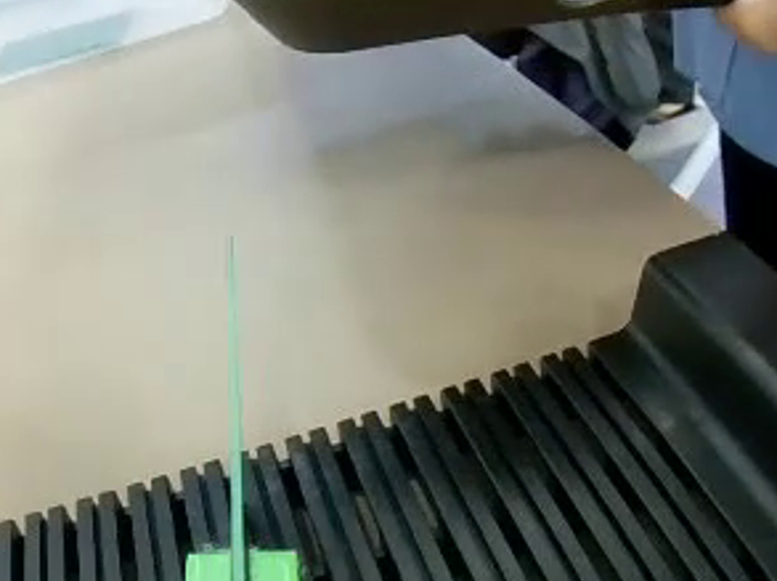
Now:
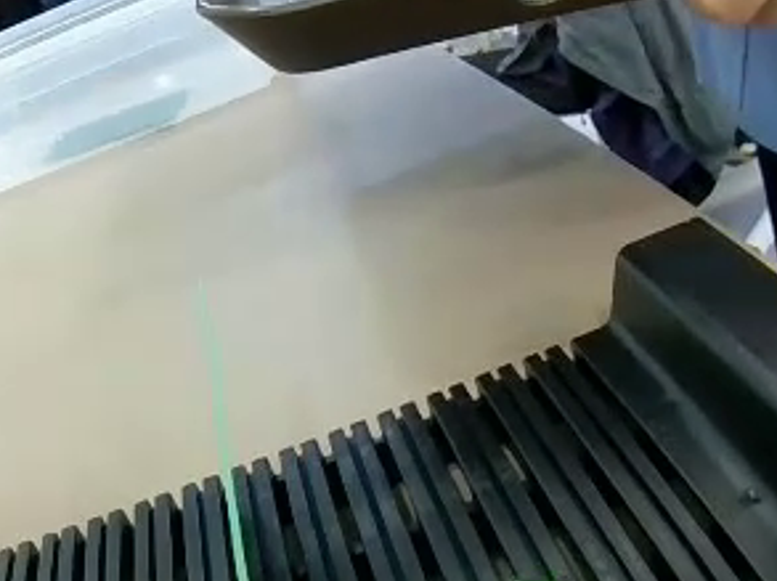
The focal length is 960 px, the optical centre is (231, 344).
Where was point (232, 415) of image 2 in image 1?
[203, 388]
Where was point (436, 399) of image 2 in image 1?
[450, 393]
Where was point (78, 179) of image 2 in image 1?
[17, 99]
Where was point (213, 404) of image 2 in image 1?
[190, 367]
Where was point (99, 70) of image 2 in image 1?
out of view
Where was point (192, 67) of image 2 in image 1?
out of view
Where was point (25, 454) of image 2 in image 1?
out of view
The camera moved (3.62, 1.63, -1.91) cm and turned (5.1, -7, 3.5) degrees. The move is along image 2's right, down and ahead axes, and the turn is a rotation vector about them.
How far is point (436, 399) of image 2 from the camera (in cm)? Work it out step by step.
In image 1: (450, 393)
Lens distortion: small
Without the rotation = (450, 393) rotated by (-5.1, 7, -3.5) degrees = (585, 465)
Shift in x = 585 - 436 = 149 px
Pixels from centre = 585 - 231 = 354 px
Depth = (focal length * move right - pixels from centre * move ahead) / shift = (960 * 3.62 - 354 * (-1.91)) / 149 = (3475.2 - (-676.14)) / 149 = 4151.34 / 149 = 27.9 cm
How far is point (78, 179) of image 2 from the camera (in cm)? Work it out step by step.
In image 1: (17, 99)
Lens distortion: too large to triangulate
Estimated depth ~ 71.5 cm
